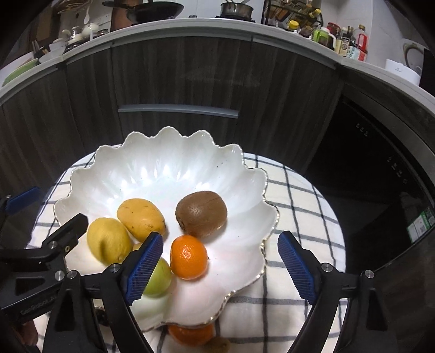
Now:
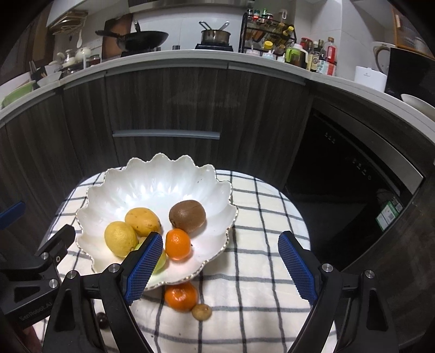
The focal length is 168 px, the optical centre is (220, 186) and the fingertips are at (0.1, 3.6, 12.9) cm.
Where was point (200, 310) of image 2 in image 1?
[216, 348]
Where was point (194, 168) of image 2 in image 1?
[213, 148]
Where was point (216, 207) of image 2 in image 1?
[242, 202]
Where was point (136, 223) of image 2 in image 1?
[132, 221]
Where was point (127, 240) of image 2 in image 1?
[113, 246]
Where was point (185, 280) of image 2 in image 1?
[203, 326]
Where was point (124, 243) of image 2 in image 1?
[109, 249]
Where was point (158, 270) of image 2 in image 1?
[161, 292]
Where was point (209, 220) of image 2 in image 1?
[232, 220]
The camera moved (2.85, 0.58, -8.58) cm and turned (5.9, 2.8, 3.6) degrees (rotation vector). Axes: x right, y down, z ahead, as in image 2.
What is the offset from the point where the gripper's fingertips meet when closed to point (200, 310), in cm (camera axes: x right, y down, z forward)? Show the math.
In image 1: (216, 348)
Lens distortion: too large to triangulate
Depth ≈ 17.7 cm
Right of the camera ≈ -2.7 cm
Down from the camera ≈ 16.5 cm
Offset = (right, down, depth) - fingertips = (-2.7, 16.5, 17.7) - (0.1, 3.6, 12.9) = (-2.8, 12.9, 4.8) cm
Would the fingertips close on that exact spot? no
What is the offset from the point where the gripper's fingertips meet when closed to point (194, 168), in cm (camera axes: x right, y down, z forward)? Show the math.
In image 1: (213, 148)
Lens distortion: small
Without the rotation = (213, 148) rotated by (-5.9, -2.8, -3.6) degrees = (203, 166)
Shift in x = 203 - 194 = 9 px, too small to triangulate
Depth ≈ 35.4 cm
Right of the camera = (x - centre x) * depth / focal length = (194 - 220) * 35.4 / 168 = -5.5 cm
Down from the camera = (y - centre y) * depth / focal length = (168 - 186) * 35.4 / 168 = -3.8 cm
Offset = (right, down, depth) - fingertips = (-5.5, -3.8, 35.4) - (0.1, 3.6, 12.9) = (-5.6, -7.4, 22.5) cm
Would the fingertips close on that exact spot? no
